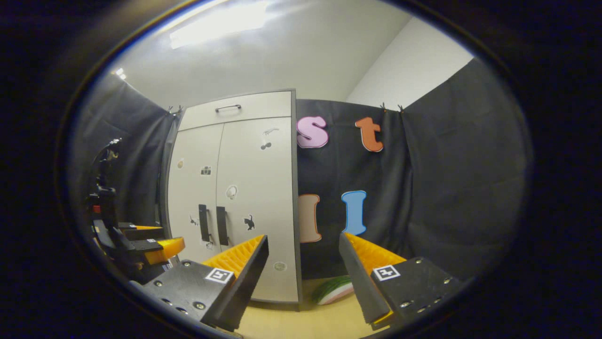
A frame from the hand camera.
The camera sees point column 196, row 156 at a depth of 17.7 inches.
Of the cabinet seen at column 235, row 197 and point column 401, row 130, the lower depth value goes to the cabinet seen at column 235, row 197.
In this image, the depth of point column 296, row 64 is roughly 59.7 inches.
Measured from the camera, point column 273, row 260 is 15.8 inches away.
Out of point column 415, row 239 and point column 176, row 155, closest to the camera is point column 176, row 155.
